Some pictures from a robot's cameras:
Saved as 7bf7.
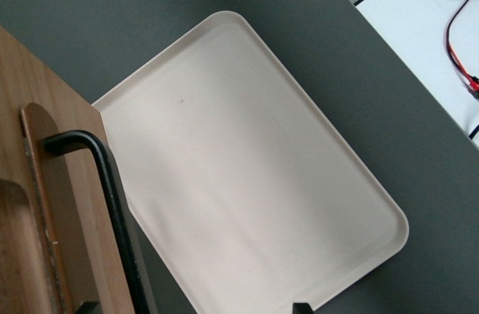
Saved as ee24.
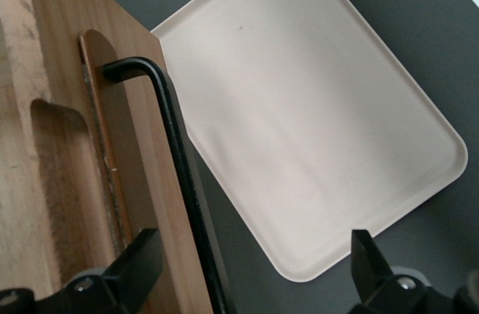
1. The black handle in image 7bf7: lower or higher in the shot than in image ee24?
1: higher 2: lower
2: lower
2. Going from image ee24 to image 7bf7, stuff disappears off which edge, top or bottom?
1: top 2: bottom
2: bottom
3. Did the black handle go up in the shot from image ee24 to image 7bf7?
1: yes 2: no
2: no
